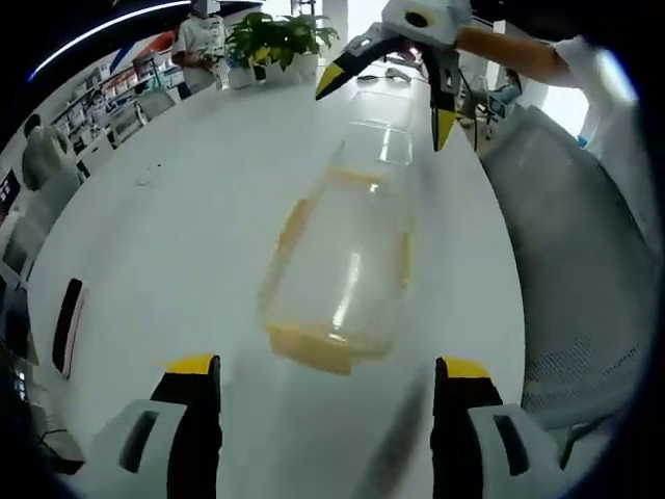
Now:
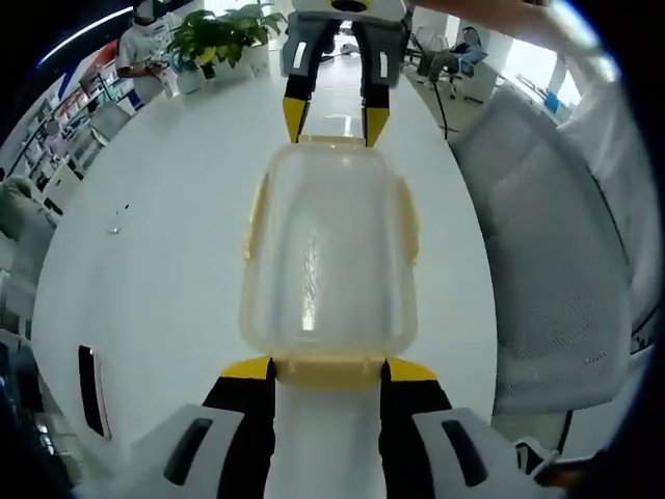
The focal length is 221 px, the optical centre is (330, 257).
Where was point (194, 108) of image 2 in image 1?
[241, 102]
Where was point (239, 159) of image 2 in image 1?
[278, 142]
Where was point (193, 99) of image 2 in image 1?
[241, 94]
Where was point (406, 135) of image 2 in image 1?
hidden
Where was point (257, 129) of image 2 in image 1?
[299, 122]
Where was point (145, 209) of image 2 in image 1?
[177, 172]
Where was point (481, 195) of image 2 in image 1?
[510, 208]
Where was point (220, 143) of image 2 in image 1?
[262, 129]
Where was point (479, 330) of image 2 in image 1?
[507, 333]
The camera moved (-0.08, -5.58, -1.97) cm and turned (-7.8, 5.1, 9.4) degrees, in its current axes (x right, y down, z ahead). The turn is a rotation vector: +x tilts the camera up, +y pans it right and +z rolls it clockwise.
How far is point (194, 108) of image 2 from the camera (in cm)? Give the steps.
Same point in image 1: (241, 102)
Lens distortion: too large to triangulate
Depth by eye ≈ 43.5 cm
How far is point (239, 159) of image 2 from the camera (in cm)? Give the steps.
Same point in image 1: (278, 142)
Lens distortion: too large to triangulate
Depth by eye ≈ 30.2 cm
